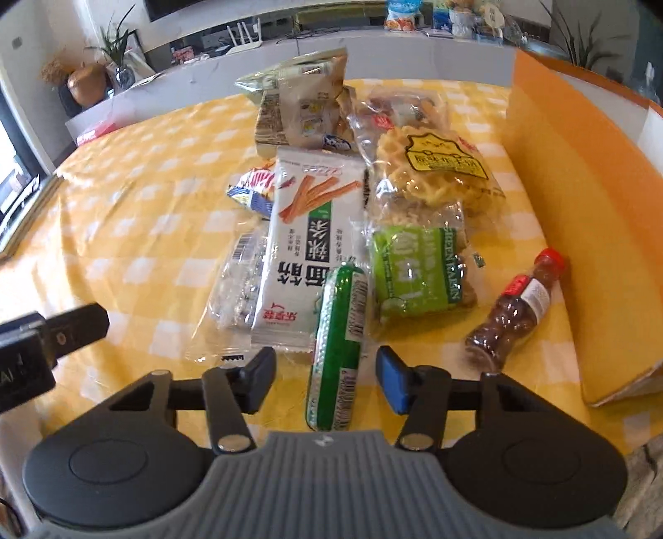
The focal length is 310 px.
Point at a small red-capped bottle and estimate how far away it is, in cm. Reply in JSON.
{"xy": [518, 307], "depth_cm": 13.7}
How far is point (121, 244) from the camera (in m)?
0.254
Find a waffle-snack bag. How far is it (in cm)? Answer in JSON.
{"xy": [435, 166], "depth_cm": 17.1}
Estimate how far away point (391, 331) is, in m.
0.170
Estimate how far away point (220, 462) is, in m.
0.049
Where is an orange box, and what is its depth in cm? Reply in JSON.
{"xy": [580, 187], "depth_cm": 13.8}
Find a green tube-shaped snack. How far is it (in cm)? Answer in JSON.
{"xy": [338, 332], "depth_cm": 13.6}
